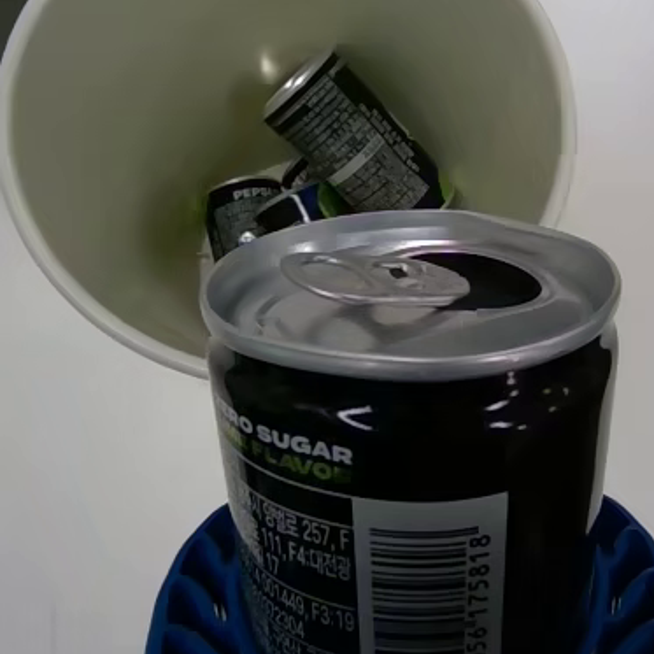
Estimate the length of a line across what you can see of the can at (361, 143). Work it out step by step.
Physical size ≈ 4.9 cm
Edge pixels: (326, 180), (390, 115)
Apparent size = √((390 − 326)² + (180 − 115)²) = 91 px
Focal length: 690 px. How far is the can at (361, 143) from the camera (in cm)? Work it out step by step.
Distance = focal length × physical size ÷ apparent size = 690 × 4.9 ÷ 91 = 37.2 cm
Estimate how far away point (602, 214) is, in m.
0.494
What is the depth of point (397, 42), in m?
0.350
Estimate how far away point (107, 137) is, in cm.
31.0
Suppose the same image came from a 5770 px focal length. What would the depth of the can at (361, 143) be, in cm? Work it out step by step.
Distance = focal length × physical size ÷ apparent size = 5770 × 4.9 ÷ 91 = 310.7 cm
